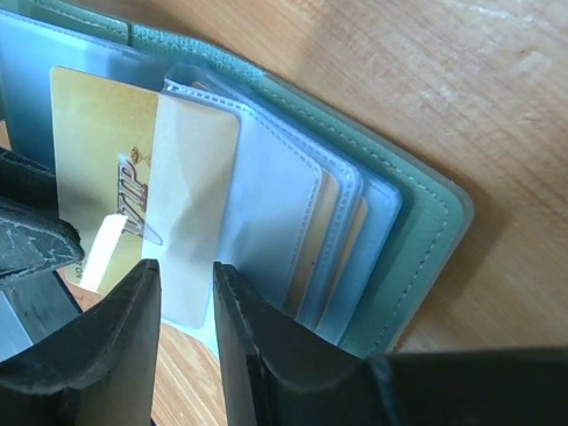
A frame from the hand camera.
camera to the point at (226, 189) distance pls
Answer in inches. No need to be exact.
Approximately 5 in.
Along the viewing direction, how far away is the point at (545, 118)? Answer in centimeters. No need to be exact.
Approximately 9 cm.
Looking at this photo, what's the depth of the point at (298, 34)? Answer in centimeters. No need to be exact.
Approximately 12 cm.
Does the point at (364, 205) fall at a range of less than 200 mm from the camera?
Yes.
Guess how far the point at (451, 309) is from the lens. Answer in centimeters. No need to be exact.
Approximately 12 cm.
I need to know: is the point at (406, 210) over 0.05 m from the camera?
Yes.
